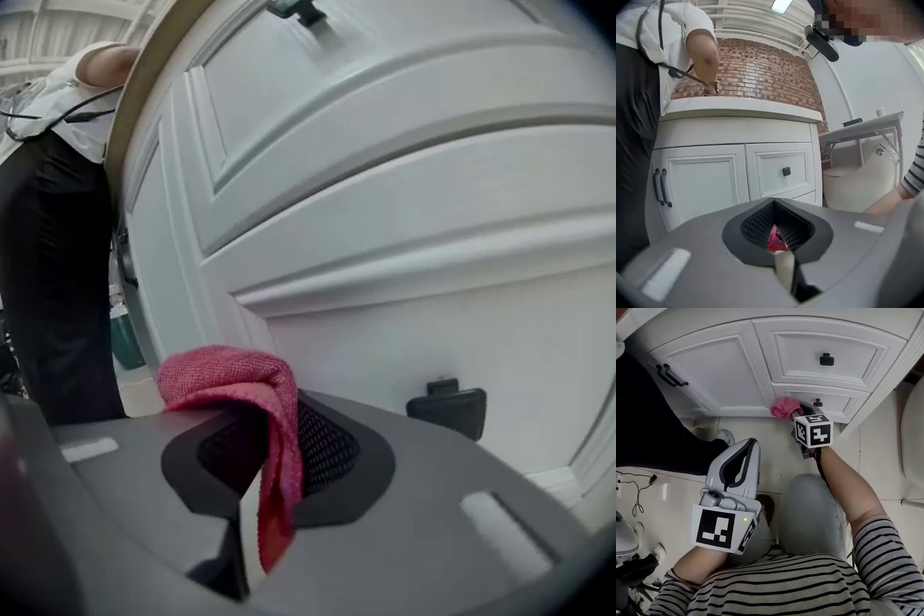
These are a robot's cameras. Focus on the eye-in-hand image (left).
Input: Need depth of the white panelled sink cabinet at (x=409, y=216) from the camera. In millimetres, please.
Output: approximately 55 millimetres
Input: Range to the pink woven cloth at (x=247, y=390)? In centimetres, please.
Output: approximately 7.5 centimetres
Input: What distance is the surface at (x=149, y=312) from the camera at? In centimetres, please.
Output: approximately 27.4 centimetres
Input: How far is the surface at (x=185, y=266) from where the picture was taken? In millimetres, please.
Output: approximately 141 millimetres
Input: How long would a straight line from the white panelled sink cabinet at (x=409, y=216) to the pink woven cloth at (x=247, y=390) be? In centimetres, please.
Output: approximately 9.5 centimetres
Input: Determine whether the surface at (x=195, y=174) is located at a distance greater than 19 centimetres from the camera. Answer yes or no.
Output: no
